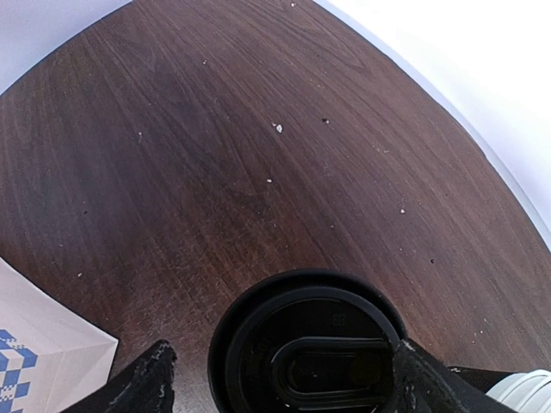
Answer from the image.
Using depth, how far is the spot at pixel column 455, row 218 from the lid seen at column 306, row 345? Give it in cm. Digits only.
21.7
What's the range from the camera to the spot at pixel column 236, row 331? Give it in cm. Digits only.
10.8
How far from the camera would you say the spot at pixel column 296, row 131 is? Give it in cm. Digits only.
27.2
distance the spot at pixel column 296, row 131 and the spot at pixel column 323, row 87
Give it in cm. Digits only.
6.5
Measure the straight-line distance from the spot at pixel column 449, row 45 to the spot at pixel column 349, row 146. Give it in cm. Digits only.
17.4
